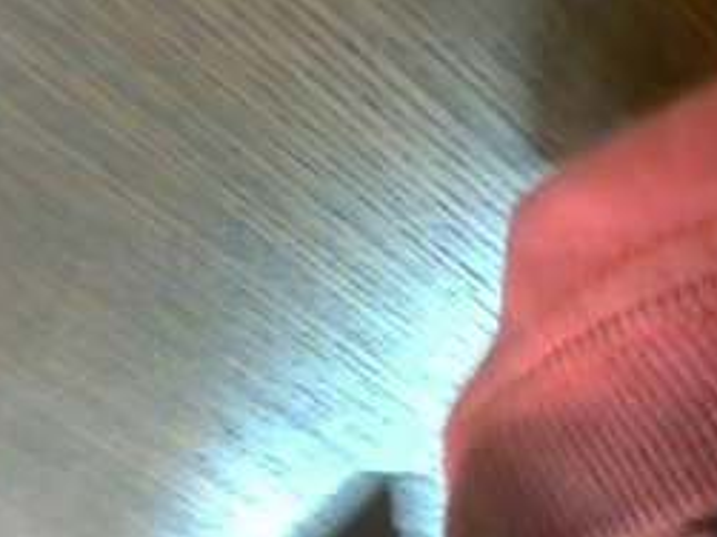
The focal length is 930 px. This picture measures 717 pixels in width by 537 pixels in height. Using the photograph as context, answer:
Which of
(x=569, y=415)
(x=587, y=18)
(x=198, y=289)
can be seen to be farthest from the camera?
(x=198, y=289)

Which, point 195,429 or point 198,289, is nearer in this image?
point 198,289

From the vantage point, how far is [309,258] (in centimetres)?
14.8

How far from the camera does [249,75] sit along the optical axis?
0.130 meters

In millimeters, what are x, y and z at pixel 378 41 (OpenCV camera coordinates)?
(3, -30, 121)

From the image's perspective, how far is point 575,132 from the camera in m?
0.122

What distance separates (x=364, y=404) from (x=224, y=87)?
6.2 centimetres

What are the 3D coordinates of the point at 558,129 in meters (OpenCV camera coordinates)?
(0.027, -0.019, 0.123)

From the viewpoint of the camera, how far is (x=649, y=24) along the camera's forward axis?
0.110 meters

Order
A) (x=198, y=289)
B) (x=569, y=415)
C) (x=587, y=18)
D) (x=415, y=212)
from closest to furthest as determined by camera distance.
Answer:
(x=569, y=415)
(x=587, y=18)
(x=415, y=212)
(x=198, y=289)

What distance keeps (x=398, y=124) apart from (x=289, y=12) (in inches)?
0.81

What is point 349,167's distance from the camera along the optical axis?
5.34 inches

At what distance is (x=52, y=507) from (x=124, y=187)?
8.6cm

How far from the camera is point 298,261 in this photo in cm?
14.9

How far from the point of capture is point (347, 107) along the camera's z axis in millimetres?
129

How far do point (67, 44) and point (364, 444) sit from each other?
8.3 centimetres

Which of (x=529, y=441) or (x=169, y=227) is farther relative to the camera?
(x=169, y=227)

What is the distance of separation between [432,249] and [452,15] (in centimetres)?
3.8

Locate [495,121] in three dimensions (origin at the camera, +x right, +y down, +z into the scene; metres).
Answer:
(0.019, -0.020, 0.124)

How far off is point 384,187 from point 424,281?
1.8cm

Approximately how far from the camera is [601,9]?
111mm

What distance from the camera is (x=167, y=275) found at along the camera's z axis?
0.158 metres

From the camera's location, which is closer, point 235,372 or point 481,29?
point 481,29
